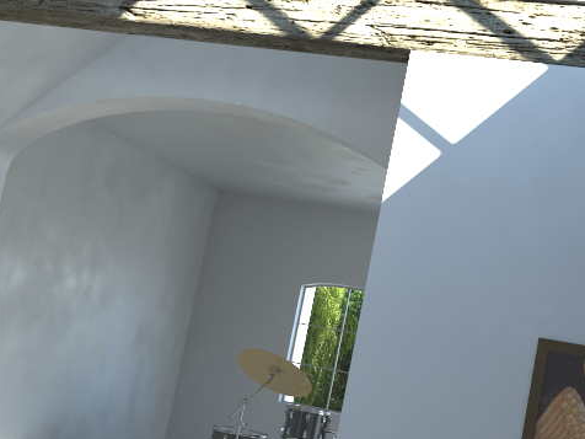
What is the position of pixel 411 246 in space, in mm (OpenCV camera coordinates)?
(440, 100, 4022)

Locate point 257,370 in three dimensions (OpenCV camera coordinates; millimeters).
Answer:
(-266, 1164, 8424)

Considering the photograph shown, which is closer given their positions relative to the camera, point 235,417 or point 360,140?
point 360,140

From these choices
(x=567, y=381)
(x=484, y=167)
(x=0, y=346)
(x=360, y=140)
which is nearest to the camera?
(x=567, y=381)

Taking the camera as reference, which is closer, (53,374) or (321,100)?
(321,100)

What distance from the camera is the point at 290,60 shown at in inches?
226

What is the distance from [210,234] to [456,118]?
24.8 ft

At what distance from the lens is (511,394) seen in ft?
12.4

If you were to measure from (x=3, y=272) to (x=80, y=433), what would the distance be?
2005 mm

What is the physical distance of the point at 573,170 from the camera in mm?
3870

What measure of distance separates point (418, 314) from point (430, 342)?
0.37ft

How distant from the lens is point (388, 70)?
18.2ft

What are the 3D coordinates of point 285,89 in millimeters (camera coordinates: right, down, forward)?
(-32, -679, 5733)

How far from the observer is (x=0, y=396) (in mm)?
8512

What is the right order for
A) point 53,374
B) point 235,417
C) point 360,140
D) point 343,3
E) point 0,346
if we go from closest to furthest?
point 343,3 < point 360,140 < point 0,346 < point 53,374 < point 235,417

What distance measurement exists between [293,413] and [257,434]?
1.23ft

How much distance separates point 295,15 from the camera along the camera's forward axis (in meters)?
4.38

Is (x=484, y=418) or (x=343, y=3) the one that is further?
(x=343, y=3)

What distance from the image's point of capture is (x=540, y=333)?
380cm

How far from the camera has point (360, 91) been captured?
559cm

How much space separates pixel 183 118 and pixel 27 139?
1.89 m

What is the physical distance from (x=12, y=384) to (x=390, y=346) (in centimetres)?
536

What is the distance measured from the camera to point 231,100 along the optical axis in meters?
5.82
